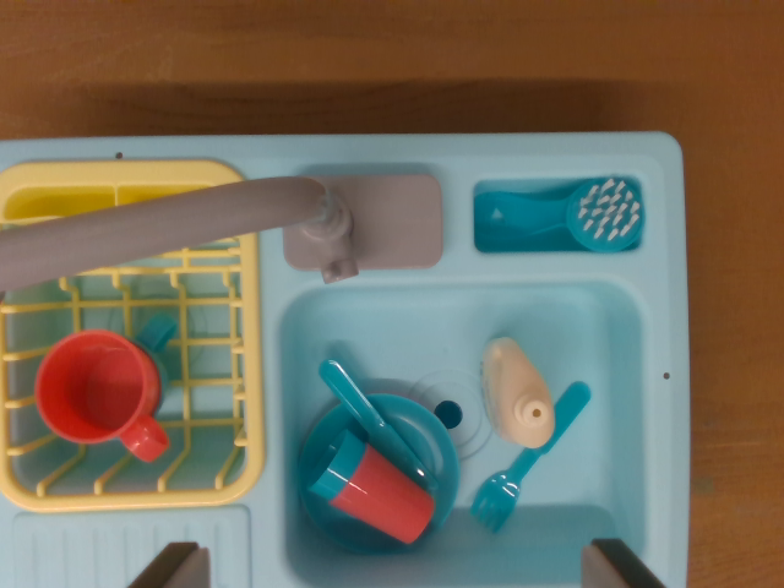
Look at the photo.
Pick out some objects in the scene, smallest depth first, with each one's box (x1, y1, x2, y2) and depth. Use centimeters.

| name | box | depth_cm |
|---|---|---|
| gray toy faucet | [0, 178, 358, 292] | 21.4 |
| beige bottle | [481, 338, 555, 448] | 37.9 |
| blue brush | [475, 178, 644, 252] | 40.1 |
| red and blue cup | [310, 430, 435, 544] | 42.2 |
| red cup | [36, 330, 169, 462] | 42.7 |
| blue toy sink | [0, 134, 690, 588] | 45.0 |
| blue plate | [298, 394, 459, 554] | 45.6 |
| yellow dish rack | [0, 160, 265, 511] | 46.1 |
| blue fork | [470, 382, 590, 533] | 46.4 |

